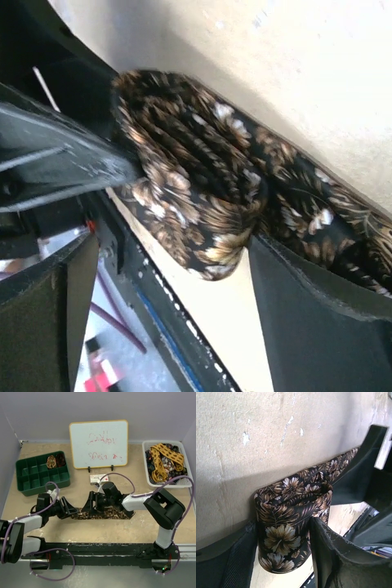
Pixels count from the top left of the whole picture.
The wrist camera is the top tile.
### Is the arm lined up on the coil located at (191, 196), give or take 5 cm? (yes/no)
Yes

